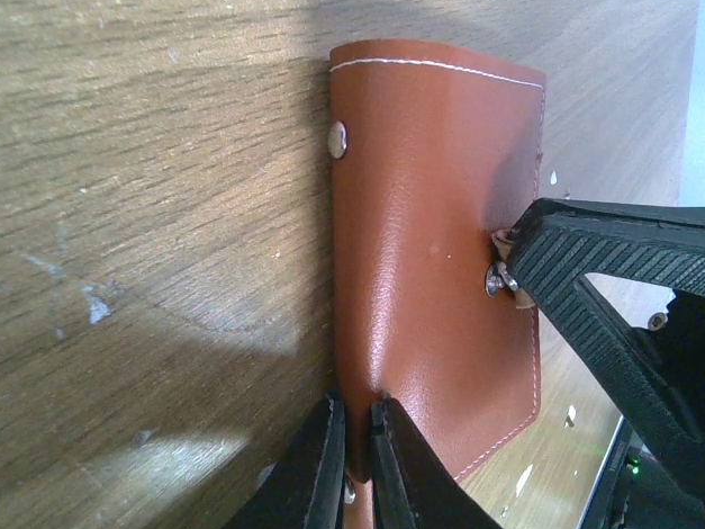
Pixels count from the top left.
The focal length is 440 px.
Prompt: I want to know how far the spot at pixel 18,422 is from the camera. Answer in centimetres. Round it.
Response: Measured from the camera, the spot at pixel 18,422 is 5 centimetres away.

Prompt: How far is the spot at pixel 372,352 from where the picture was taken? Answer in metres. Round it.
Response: Along the camera's viewing axis, the spot at pixel 372,352 is 0.08 metres out.

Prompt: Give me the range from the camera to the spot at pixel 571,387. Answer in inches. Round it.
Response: From the viewpoint of this photo, the spot at pixel 571,387 is 10 inches away.

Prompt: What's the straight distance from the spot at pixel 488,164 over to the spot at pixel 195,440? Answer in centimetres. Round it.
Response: A straight line from the spot at pixel 488,164 to the spot at pixel 195,440 would be 8 centimetres long.

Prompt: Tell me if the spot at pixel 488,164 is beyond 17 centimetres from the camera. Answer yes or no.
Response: No

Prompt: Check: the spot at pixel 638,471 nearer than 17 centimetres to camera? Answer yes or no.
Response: No

